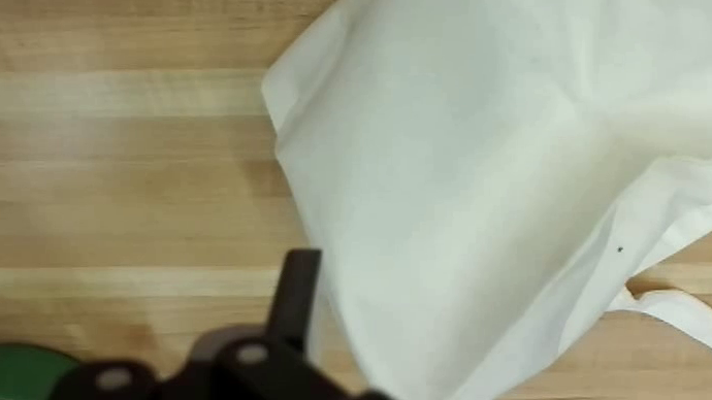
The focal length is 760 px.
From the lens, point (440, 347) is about 10.4 inches away.
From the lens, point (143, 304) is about 17.7 inches away.
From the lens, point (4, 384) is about 17.5 inches away.
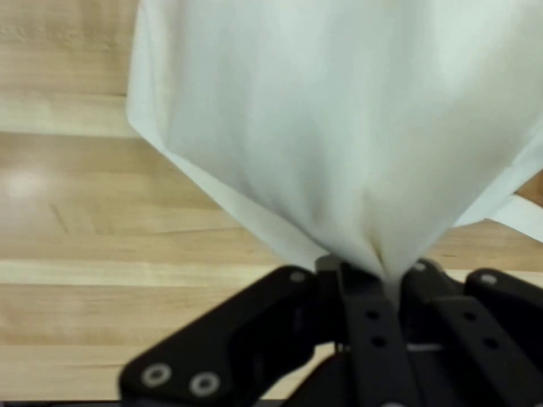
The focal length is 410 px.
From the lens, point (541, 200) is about 11.5 inches away.
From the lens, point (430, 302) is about 4.0 inches away.
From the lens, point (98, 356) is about 15.3 inches away.
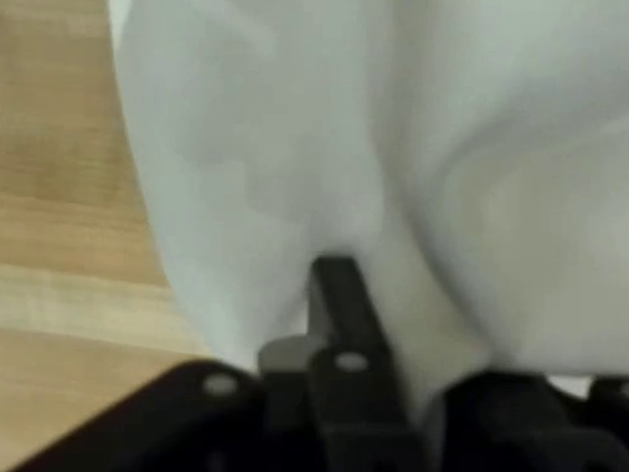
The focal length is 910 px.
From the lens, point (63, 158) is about 9.3 inches away.
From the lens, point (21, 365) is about 11.3 inches away.
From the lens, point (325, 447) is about 4.0 inches away.
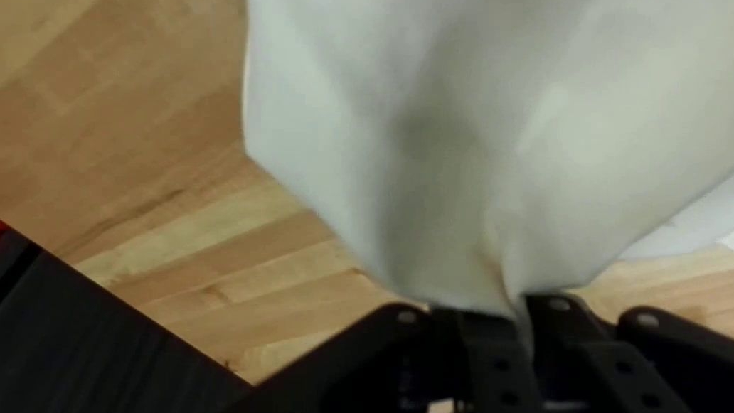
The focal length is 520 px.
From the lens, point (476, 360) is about 3.7 inches away.
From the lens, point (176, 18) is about 8.6 inches away.
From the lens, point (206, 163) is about 10.8 inches away.
